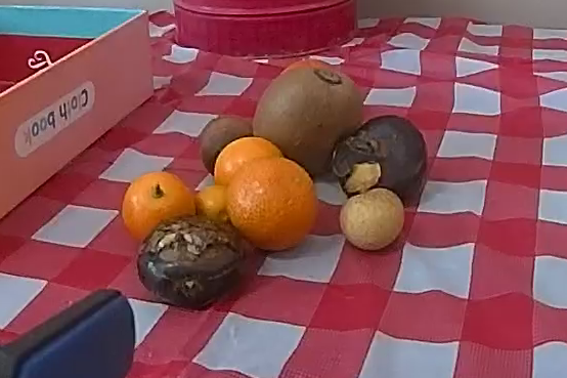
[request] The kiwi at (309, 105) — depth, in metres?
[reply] In camera coordinates, the kiwi at (309, 105) has a depth of 0.35 m.
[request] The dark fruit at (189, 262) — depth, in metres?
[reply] In camera coordinates, the dark fruit at (189, 262) has a depth of 0.27 m.
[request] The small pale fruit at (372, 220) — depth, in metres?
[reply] In camera coordinates, the small pale fruit at (372, 220) has a depth of 0.30 m.
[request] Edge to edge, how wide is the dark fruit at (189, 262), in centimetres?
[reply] The estimated width of the dark fruit at (189, 262) is 4 cm.
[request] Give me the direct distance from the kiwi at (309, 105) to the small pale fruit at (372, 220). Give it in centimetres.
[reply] Straight-line distance, the kiwi at (309, 105) to the small pale fruit at (372, 220): 7 cm.
